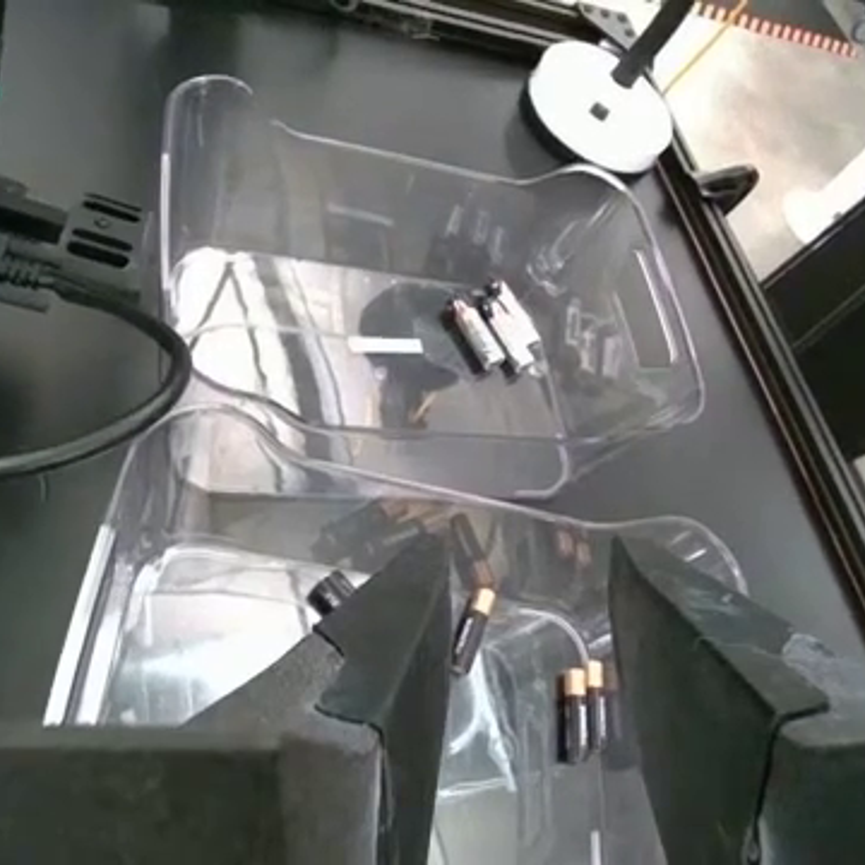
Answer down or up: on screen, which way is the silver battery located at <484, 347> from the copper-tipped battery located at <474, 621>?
up
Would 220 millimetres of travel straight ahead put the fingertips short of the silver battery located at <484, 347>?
Yes.
